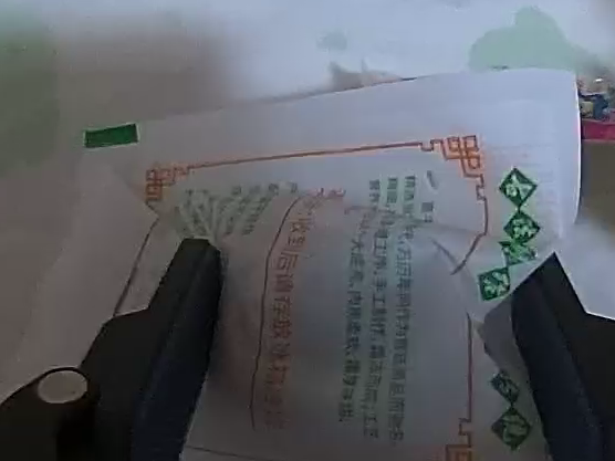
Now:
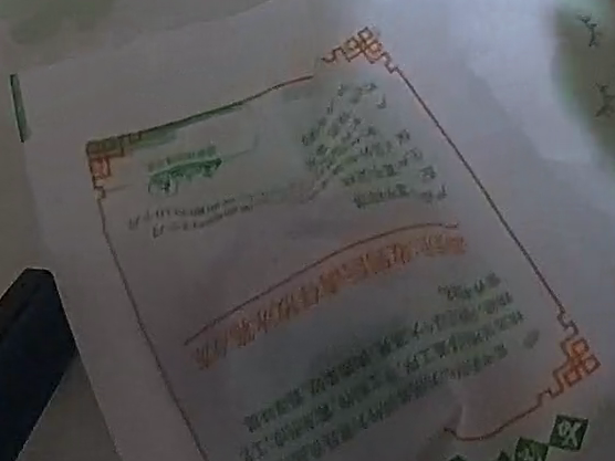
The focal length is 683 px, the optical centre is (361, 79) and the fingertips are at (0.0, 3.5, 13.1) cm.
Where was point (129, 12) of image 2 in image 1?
[74, 136]
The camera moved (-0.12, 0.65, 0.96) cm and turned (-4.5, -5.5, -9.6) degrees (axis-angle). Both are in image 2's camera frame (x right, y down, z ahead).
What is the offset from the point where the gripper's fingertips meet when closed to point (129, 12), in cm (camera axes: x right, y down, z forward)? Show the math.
In image 1: (74, 136)
Lens distortion: too large to triangulate
Depth by eye ≈ 15.3 cm
Right of the camera ≈ -5.4 cm
Down from the camera ≈ -1.6 cm
Offset = (right, down, depth) − fingertips = (-5.4, -1.6, 15.3) − (0.0, 3.5, 13.1) = (-5.4, -5.1, 2.2) cm
Would the fingertips close on that exact spot? no
